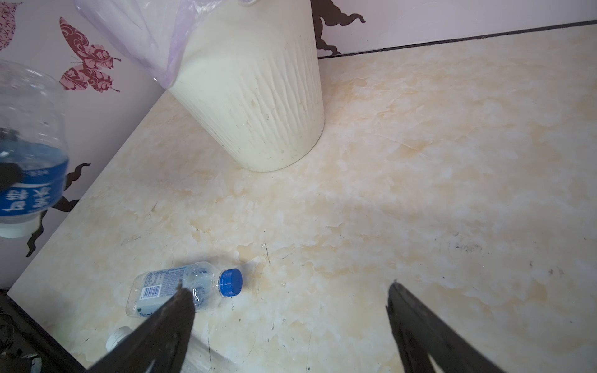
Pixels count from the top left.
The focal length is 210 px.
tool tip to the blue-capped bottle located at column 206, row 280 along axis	0.145 m
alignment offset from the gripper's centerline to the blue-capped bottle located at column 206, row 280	0.117 m to the left, then 0.172 m down
